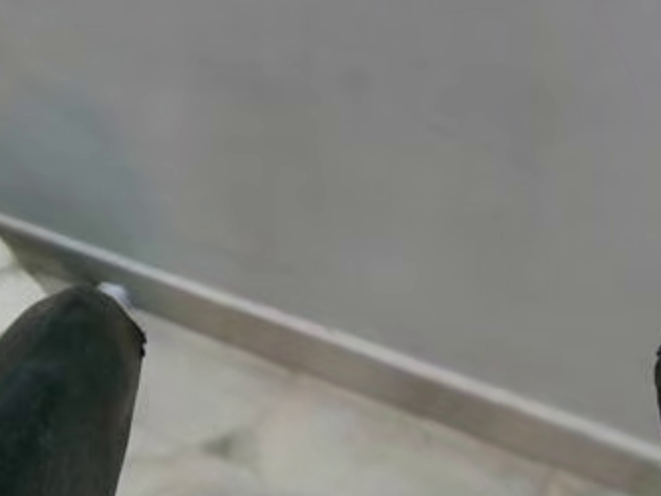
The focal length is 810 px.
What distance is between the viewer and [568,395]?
931 mm

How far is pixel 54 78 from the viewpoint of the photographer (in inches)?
39.66

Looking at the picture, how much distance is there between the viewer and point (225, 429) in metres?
1.028

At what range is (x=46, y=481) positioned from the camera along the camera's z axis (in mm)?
68

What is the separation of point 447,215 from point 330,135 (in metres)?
0.153

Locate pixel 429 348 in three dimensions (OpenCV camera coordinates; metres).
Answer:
(0.124, 0.125, 0.989)

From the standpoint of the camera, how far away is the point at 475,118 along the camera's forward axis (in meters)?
0.809

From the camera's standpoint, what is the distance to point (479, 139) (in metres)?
0.816

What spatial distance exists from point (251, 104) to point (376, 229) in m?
0.196

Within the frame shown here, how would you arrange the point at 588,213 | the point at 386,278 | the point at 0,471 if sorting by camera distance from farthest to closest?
1. the point at 386,278
2. the point at 588,213
3. the point at 0,471

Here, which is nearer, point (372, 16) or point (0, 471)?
point (0, 471)

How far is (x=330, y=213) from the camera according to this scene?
36.75 inches

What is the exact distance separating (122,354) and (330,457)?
37.13 inches

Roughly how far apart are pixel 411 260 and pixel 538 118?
0.731 ft

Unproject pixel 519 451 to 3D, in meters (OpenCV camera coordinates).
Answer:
(0.241, 0.259, 1.000)

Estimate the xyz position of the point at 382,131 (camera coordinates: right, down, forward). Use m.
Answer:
(0.055, -0.121, 0.853)

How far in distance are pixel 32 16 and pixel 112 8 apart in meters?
0.119

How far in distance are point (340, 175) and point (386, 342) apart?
0.239 meters

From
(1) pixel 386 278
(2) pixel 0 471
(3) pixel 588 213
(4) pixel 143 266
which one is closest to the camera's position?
(2) pixel 0 471

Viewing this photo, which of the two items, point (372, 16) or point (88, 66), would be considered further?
point (88, 66)

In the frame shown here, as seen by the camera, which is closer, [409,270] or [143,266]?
[409,270]

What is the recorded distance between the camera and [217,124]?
0.934 m

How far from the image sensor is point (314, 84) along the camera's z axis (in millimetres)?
860
